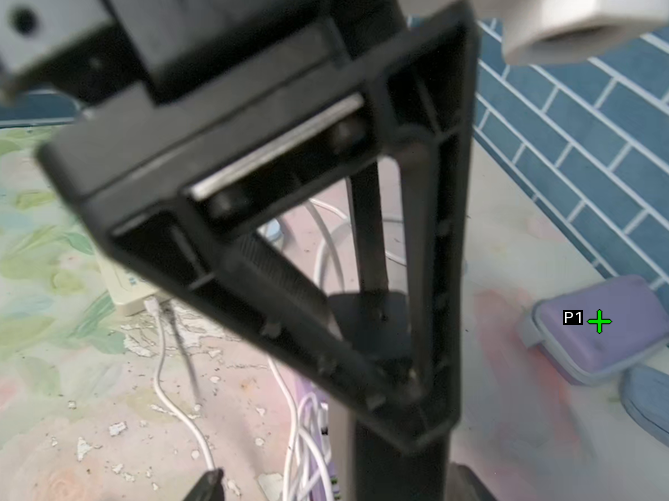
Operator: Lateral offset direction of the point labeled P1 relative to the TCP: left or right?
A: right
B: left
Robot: A: right
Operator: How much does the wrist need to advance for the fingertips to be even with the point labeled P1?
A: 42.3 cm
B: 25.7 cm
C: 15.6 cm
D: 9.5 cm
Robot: B: 25.7 cm
